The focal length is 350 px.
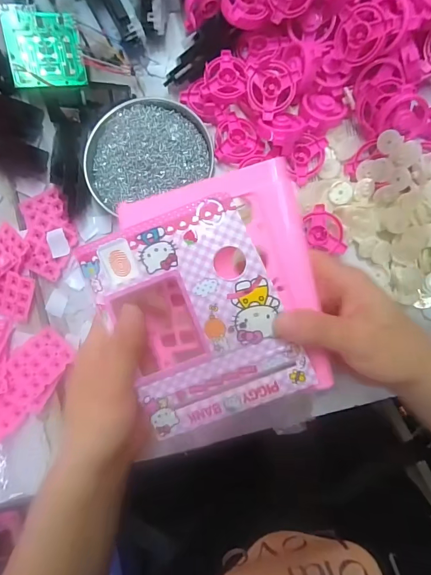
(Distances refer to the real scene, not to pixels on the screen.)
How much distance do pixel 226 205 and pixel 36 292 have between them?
26.0cm

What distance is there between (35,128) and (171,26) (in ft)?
0.645

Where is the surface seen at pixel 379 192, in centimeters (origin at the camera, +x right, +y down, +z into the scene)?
(16.7, -9.6, 36.3)

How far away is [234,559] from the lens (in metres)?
0.251

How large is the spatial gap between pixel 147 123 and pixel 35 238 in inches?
6.81

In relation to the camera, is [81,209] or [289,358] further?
[81,209]

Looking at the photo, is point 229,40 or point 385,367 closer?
point 385,367

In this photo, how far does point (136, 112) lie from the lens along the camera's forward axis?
37.1 cm

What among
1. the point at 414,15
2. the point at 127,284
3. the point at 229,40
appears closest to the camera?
the point at 127,284

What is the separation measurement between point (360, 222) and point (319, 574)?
11.49 inches

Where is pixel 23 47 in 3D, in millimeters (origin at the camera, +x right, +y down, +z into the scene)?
(-196, -244, 345)

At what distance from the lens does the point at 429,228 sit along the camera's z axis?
13.83 inches

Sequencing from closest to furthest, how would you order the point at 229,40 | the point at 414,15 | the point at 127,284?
the point at 127,284 → the point at 414,15 → the point at 229,40

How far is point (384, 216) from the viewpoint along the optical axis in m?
0.358

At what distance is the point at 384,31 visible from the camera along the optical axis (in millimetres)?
330

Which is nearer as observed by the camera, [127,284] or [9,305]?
[127,284]

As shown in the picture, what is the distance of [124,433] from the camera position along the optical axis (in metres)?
0.222

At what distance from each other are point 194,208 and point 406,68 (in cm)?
28.9

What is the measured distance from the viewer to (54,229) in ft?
1.217

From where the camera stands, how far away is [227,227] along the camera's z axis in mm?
223

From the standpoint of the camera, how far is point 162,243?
0.222 m

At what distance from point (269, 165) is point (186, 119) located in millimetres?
185

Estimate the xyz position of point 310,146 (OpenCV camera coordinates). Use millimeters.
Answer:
(99, -148, 371)
